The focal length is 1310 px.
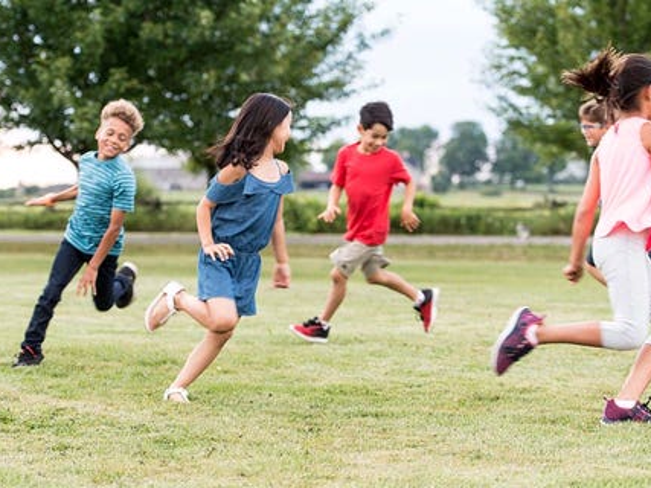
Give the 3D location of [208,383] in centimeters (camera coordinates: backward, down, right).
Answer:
(-775, 83, -70)

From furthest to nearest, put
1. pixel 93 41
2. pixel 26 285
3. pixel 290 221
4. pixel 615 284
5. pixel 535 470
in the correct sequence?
pixel 290 221 → pixel 93 41 → pixel 26 285 → pixel 615 284 → pixel 535 470

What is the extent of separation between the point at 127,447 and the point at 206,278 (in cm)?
154

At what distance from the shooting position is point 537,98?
3159cm

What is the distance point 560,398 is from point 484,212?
33.0m

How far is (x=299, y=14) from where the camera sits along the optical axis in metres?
30.3

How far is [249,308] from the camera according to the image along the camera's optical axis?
7.11m

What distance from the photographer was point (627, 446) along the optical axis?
5.64 metres

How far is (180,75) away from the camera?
1033 inches

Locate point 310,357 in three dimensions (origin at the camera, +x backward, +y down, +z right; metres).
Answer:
(-9.20, 0.80, -0.11)

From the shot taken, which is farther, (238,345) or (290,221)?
(290,221)

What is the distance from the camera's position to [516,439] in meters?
5.82

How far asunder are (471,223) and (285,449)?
34139 mm

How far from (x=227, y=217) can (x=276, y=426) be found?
4.39ft

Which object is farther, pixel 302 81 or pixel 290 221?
pixel 290 221

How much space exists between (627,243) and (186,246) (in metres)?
26.9

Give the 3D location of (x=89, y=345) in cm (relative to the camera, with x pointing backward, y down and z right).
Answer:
(-984, 76, -178)

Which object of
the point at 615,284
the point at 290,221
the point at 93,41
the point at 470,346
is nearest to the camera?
the point at 615,284

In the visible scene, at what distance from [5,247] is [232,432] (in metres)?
27.1

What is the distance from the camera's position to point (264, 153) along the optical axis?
702 centimetres

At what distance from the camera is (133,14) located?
2560 centimetres

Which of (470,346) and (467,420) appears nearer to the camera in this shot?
(467,420)

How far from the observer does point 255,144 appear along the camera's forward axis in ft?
22.7
